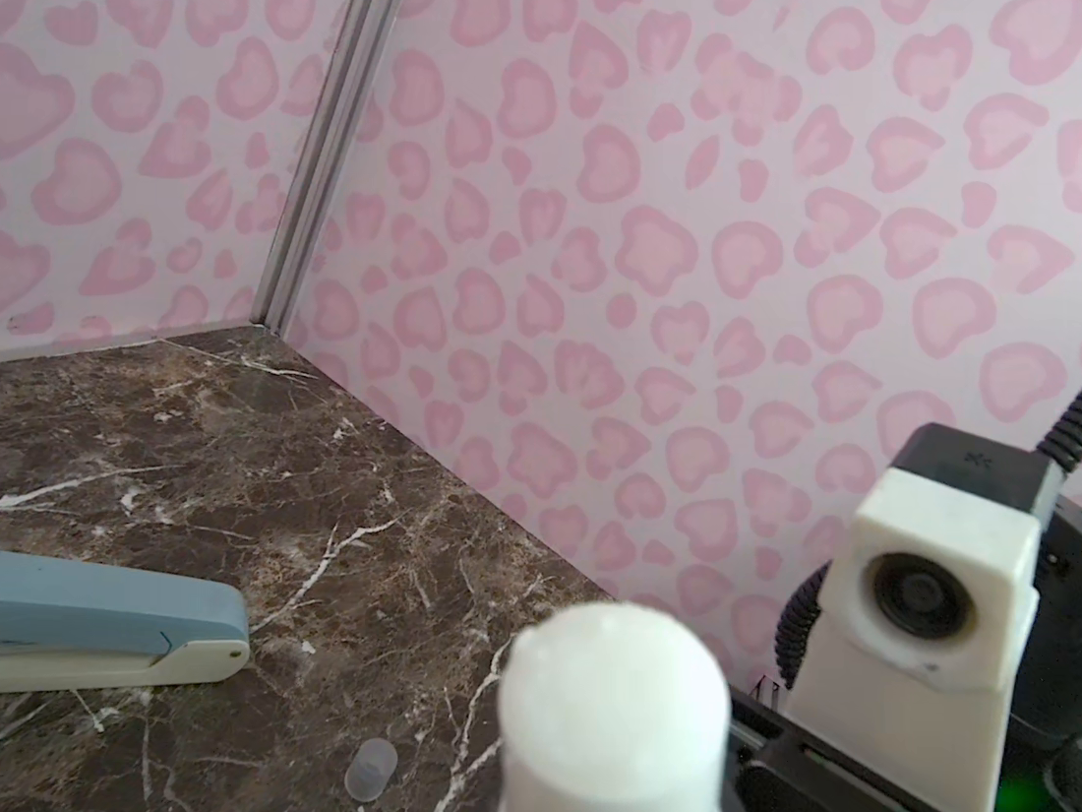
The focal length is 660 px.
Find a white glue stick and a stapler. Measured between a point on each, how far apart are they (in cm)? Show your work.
White glue stick: at (612, 694), depth ~ 6.5 cm
Stapler: at (41, 624), depth ~ 34.5 cm
Gap in the image plane ~ 30.1 cm
Depth gap = 34.5 - 6.5 = 28.0 cm
Total distance = sqrt(gap in the image plane**2 + depth gap**2) = sqrt(30.1**2 + 28.0**2) = 41.1 cm
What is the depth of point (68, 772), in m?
0.344
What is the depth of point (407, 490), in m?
0.680
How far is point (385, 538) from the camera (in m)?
0.606
